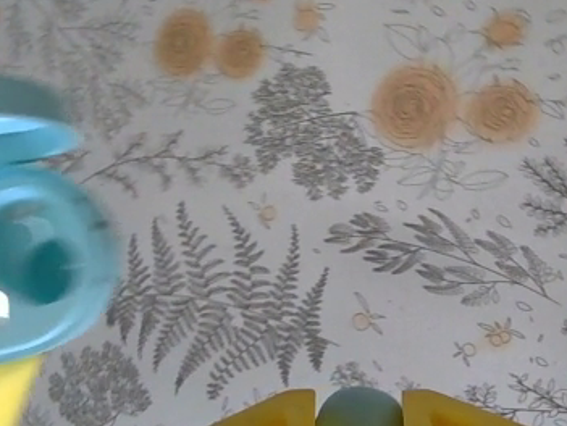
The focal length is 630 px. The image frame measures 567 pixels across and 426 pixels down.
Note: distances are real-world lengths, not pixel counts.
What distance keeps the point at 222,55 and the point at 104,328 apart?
0.169 metres

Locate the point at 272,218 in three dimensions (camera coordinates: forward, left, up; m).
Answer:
(0.327, 0.005, -0.003)

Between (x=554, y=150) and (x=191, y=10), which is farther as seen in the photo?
(x=191, y=10)

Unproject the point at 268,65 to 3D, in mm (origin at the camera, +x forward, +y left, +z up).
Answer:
(336, 7, 79)

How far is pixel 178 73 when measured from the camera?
1.200 feet

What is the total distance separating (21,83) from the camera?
0.116 metres

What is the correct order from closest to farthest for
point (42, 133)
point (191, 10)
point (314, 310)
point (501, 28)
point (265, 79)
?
point (42, 133) < point (501, 28) < point (314, 310) < point (265, 79) < point (191, 10)

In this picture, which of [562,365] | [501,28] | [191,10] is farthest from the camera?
[191,10]

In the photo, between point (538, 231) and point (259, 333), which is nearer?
point (538, 231)

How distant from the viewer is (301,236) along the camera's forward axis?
317mm

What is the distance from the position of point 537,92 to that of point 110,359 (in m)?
0.270

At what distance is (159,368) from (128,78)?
170 mm

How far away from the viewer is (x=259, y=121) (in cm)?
33.6

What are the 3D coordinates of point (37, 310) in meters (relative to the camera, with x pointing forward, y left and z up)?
(0.131, 0.048, -0.019)

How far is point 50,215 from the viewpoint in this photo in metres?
0.135

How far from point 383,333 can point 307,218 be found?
6.8 cm

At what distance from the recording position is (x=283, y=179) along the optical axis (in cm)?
32.5

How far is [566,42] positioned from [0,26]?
1.220ft

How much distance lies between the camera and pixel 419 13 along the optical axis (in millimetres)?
295

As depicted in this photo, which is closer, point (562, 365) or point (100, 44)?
point (562, 365)

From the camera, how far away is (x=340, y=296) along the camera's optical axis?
0.304 m

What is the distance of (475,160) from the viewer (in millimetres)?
276

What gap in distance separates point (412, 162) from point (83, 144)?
0.212 meters
